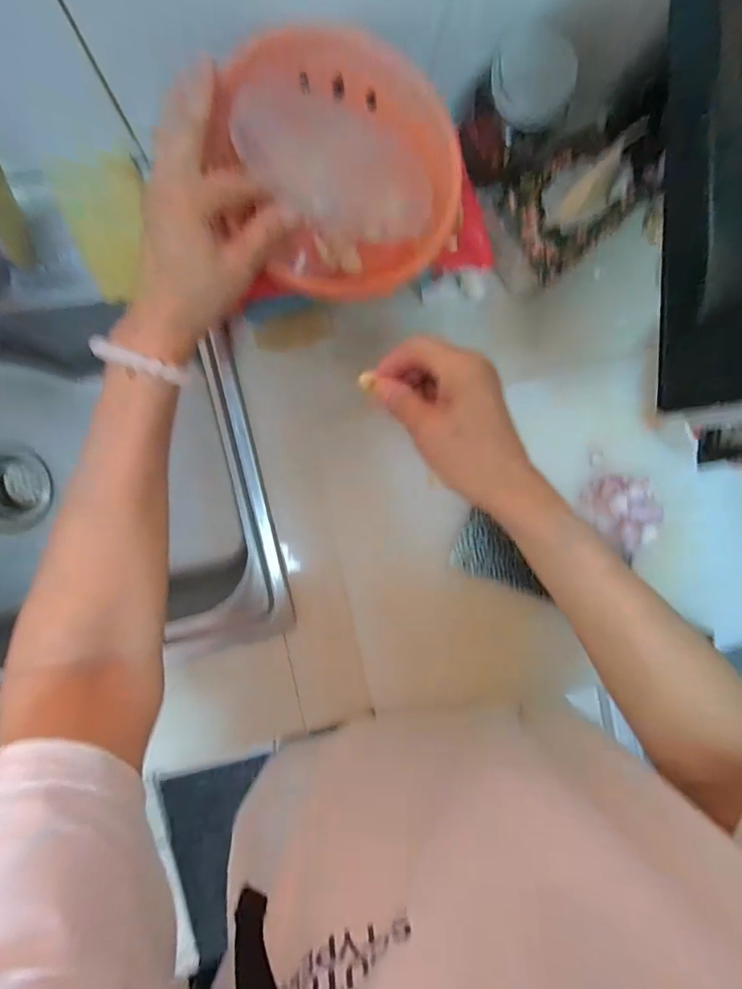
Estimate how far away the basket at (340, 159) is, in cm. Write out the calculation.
Edge pixels: (333, 27), (333, 301)
Physical size ≈ 21.0 cm
Size in the image = 301 - 27 = 274 px
Focal length ≈ 490 px
Depth = focal length × physical size / size in the image = 490 × 21.0 / 274 = 37.6 cm
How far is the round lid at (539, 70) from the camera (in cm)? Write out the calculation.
Edge pixels: (534, 22), (533, 133)
Physical size ≈ 9.1 cm
Size in the image = √((534 - 533)² + (133 - 22)²) = 111 px
Depth = focal length × physical size / size in the image = 490 × 9.1 / 111 = 40.2 cm
